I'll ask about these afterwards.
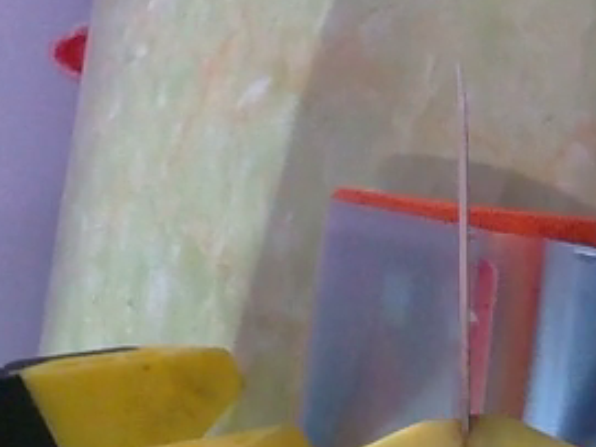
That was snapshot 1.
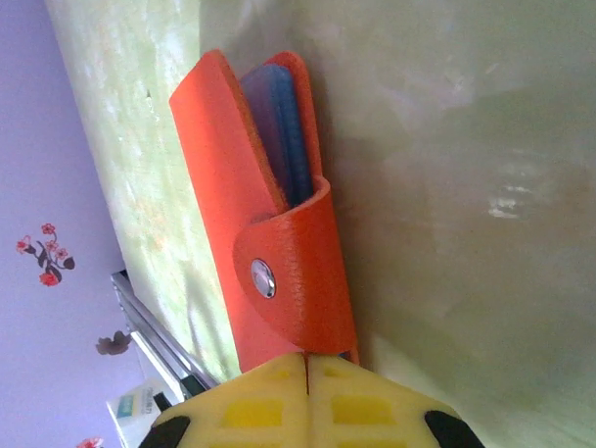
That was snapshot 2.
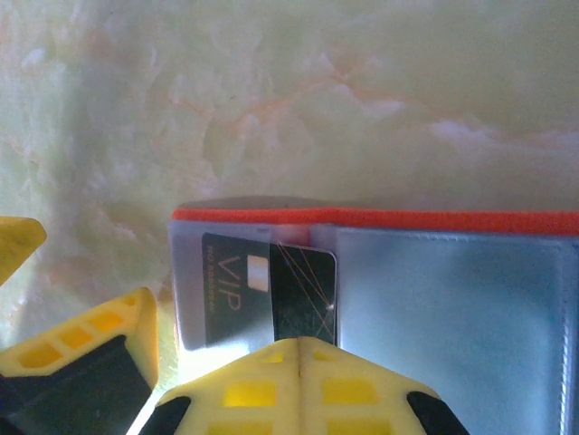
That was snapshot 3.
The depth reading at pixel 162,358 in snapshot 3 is 169 mm.
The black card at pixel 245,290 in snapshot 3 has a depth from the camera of 125 mm.
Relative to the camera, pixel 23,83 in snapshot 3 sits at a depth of 213 mm.
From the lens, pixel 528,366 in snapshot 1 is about 159 mm away.
